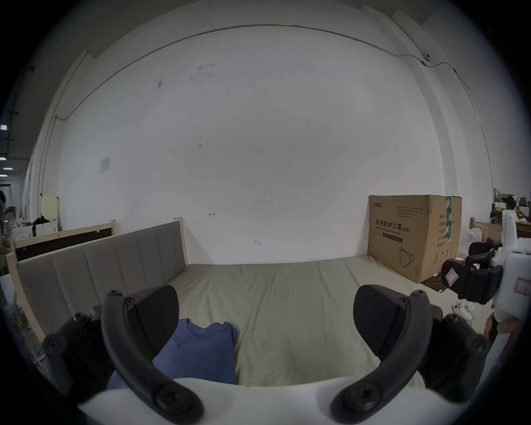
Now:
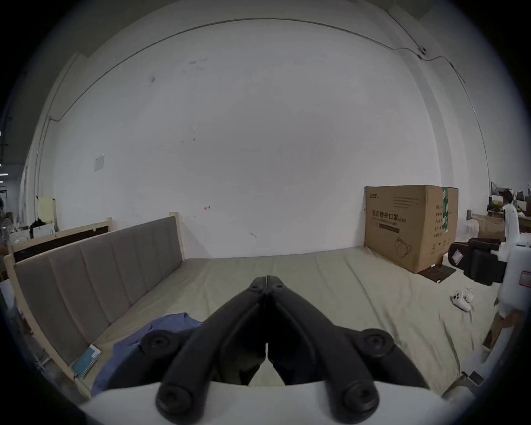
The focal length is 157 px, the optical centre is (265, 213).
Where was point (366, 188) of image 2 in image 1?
[370, 197]
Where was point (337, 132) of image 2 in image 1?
[342, 141]
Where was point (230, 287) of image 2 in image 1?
[233, 294]
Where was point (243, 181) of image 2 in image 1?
[248, 189]
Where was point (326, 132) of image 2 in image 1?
[331, 140]
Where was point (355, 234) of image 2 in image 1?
[358, 243]
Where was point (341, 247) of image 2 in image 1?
[345, 256]
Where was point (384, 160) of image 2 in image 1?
[388, 169]
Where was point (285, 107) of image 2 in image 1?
[291, 115]
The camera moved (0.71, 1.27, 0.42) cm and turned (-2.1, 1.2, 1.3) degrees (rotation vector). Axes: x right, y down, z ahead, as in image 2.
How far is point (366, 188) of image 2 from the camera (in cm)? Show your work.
Match in image 1: (370, 197)
Lens distortion: too large to triangulate
Estimated depth ~ 111.4 cm
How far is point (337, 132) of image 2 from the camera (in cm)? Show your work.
Match in image 1: (342, 141)
Lens distortion: too large to triangulate
Estimated depth ~ 105.7 cm
